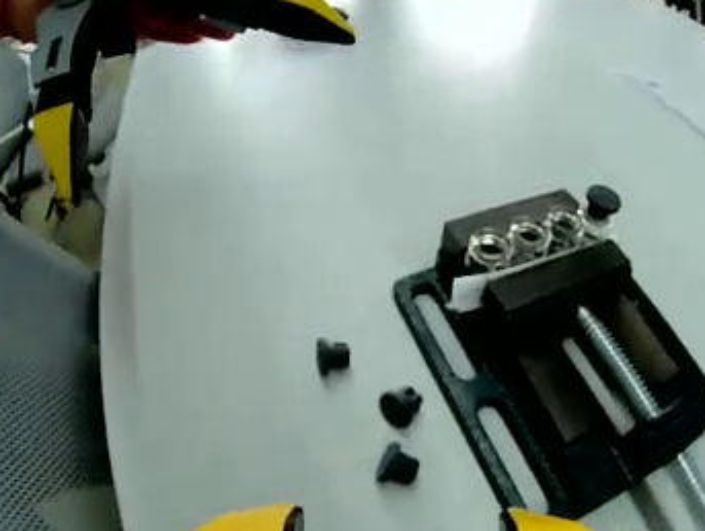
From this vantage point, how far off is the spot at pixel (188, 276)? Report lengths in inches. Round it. 10
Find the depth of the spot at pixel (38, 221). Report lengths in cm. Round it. 159
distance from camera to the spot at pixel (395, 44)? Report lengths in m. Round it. 0.48
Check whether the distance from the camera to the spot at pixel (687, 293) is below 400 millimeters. Yes
